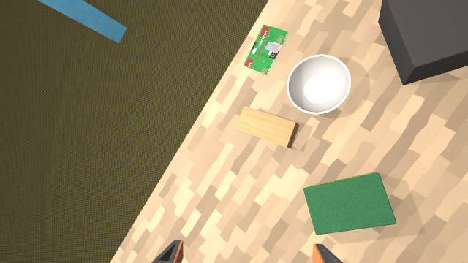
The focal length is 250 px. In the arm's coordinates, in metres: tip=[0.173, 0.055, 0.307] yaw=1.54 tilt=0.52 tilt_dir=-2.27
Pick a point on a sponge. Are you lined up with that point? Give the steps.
Sponge: pixel (349, 204)
Where the gripper would land: (308, 199)
Error right in the picture ≈ 0.060 m
Error up in the picture ≈ 0.004 m
Picture right, in the arm's axes = (cos(yaw), sin(yaw)) = (cos(1.54), sin(1.54)) = (0.031, 1.000)
Picture up, in the arm's axes = (-sin(yaw), cos(yaw)) = (-1.000, 0.031)
Move = error right · picture right + error up · picture up = 0.060 · (0.031, 1.000) + 0.004 · (-1.000, 0.031) = (-0.002, 0.060) m
New position = tip + move = (0.173, 0.055) + (-0.002, 0.060) = (0.171, 0.115) m
Length of the move = √((-0.002)² + 0.060²) = 0.060 m
Lined up (within 0.02 m)? 0.060 ≥ 0.02, so no
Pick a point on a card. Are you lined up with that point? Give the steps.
Card: pixel (265, 49)
Where the gripper would land: (308, 199)
Error right in the picture ≈ -0.075 m
Error up in the picture ≈ 0.268 m
Picture right, in the arm's axes = (cos(yaw), sin(yaw)) = (cos(1.54), sin(1.54)) = (0.031, 1.000)
Picture up, in the arm's axes = (-sin(yaw), cos(yaw)) = (-1.000, 0.031)
Move = error right · picture right + error up · picture up = -0.075 · (0.031, 1.000) + 0.268 · (-1.000, 0.031) = (-0.270, -0.067) m
New position = tip + move = (0.173, 0.055) + (-0.270, -0.067) = (-0.097, -0.012) m
Length of the move = √((-0.270)² + (-0.067)²) = 0.278 m
Lined up (within 0.02 m)? 0.278 ≥ 0.02, so no
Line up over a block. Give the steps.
Block: pixel (268, 126)
Where the gripper would land: (308, 199)
Error right in the picture ≈ -0.060 m
Error up in the picture ≈ 0.117 m
Picture right, in the arm's axes = (cos(yaw), sin(yaw)) = (cos(1.54), sin(1.54)) = (0.031, 1.000)
Picture up, in the arm's axes = (-sin(yaw), cos(yaw)) = (-1.000, 0.031)
Move = error right · picture right + error up · picture up = -0.060 · (0.031, 1.000) + 0.117 · (-1.000, 0.031) = (-0.119, -0.056) m
New position = tip + move = (0.173, 0.055) + (-0.119, -0.056) = (0.054, -0.001) m
Length of the move = √((-0.119)² + (-0.056)²) = 0.132 m
Already lined up (within 0.02 m)? 0.132 ≥ 0.02, so no
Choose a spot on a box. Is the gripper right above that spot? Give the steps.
Box: pixel (425, 36)
Where the gripper would land: (308, 199)
Error right in the picture ≈ 0.149 m
Error up in the picture ≈ 0.214 m
Picture right, in the arm's axes = (cos(yaw), sin(yaw)) = (cos(1.54), sin(1.54)) = (0.031, 1.000)
Picture up, in the arm's axes = (-sin(yaw), cos(yaw)) = (-1.000, 0.031)
Move = error right · picture right + error up · picture up = 0.149 · (0.031, 1.000) + 0.214 · (-1.000, 0.031) = (-0.209, 0.156) m
New position = tip + move = (0.173, 0.055) + (-0.209, 0.156) = (-0.036, 0.211) m
Length of the move = √((-0.209)² + 0.156²) = 0.261 m
Lined up (within 0.02 m)? 0.261 ≥ 0.02, so no
